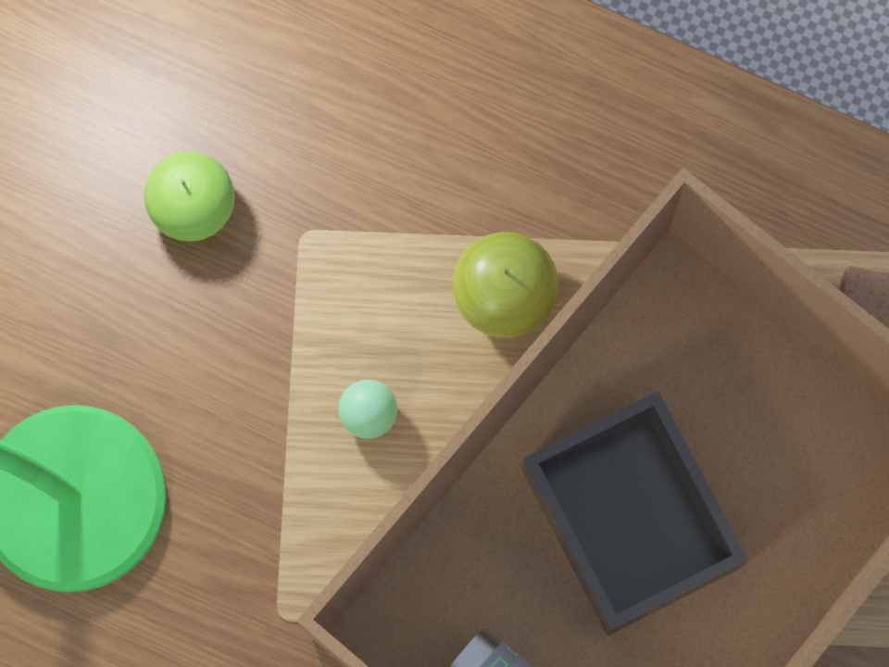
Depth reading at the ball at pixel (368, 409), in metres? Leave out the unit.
1.48
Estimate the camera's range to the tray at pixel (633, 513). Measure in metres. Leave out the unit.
1.49
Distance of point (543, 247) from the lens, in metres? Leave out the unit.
1.50
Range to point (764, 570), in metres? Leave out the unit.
1.49
